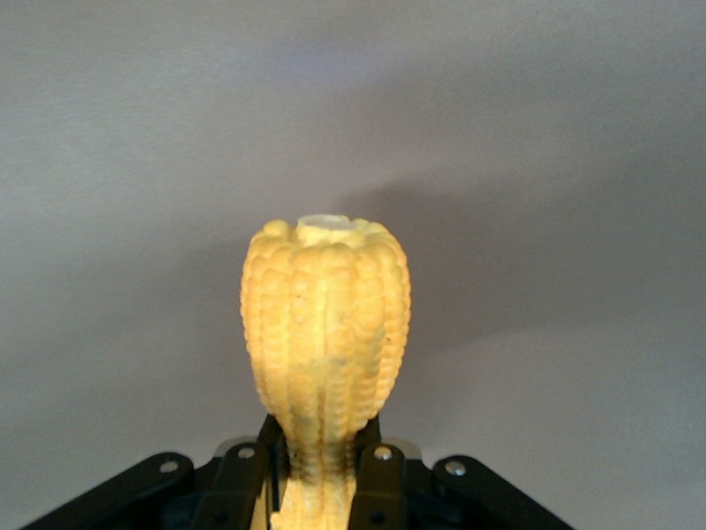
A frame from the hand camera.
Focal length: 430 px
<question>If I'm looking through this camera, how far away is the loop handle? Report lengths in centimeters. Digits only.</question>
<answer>not visible</answer>
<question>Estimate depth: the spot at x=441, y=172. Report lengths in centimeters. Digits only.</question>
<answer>18.6</answer>
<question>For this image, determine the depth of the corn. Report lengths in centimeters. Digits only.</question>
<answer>11.6</answer>
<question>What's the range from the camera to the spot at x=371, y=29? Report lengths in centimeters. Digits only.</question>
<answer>16.5</answer>
